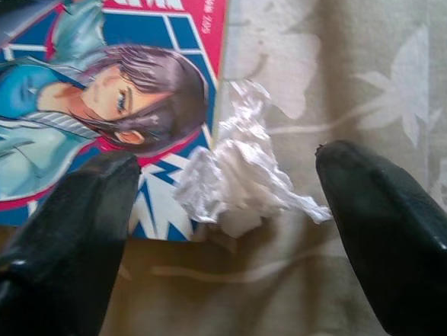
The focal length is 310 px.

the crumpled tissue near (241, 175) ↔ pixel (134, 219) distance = 0.041 m
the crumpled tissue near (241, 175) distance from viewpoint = 0.105 m
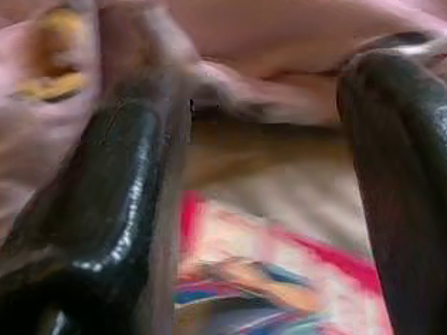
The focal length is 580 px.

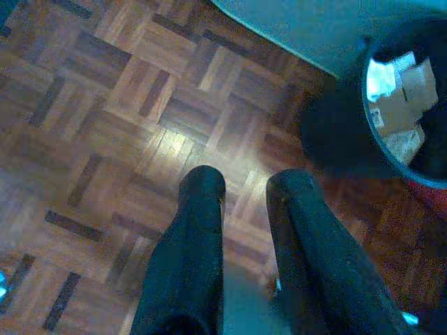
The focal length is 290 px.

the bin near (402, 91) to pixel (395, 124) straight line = 0.062 m
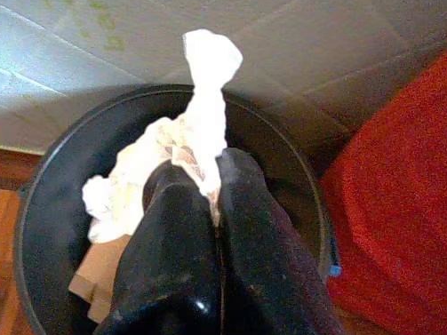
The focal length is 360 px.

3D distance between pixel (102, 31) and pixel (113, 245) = 0.264 m
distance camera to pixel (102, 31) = 0.281 m
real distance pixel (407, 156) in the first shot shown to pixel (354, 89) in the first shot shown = 0.033 m
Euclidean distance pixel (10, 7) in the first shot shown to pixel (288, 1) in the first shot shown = 0.120 m
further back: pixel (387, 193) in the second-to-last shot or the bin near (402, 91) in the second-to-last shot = pixel (387, 193) in the second-to-last shot
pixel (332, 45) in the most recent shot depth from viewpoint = 0.297 m
